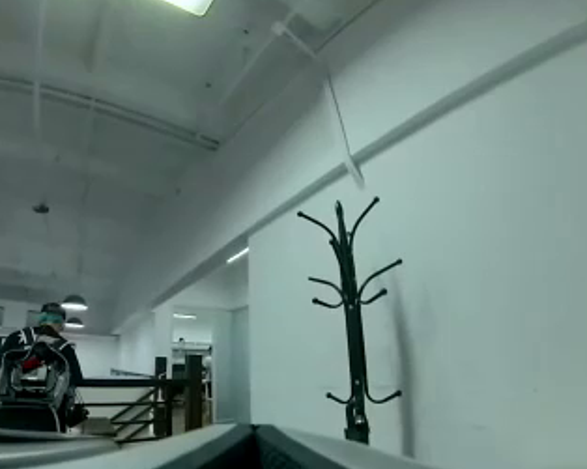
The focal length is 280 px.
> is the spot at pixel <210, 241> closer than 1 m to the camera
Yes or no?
No.
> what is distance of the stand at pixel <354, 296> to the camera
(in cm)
That's 96.2 cm.
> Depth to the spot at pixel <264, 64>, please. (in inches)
90.3 in from the camera.
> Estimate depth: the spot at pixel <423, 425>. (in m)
Roughly 0.899 m from the viewpoint.
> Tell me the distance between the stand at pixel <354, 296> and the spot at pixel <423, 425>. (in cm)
Estimated: 58.8 cm.
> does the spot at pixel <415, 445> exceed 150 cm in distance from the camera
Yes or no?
No.
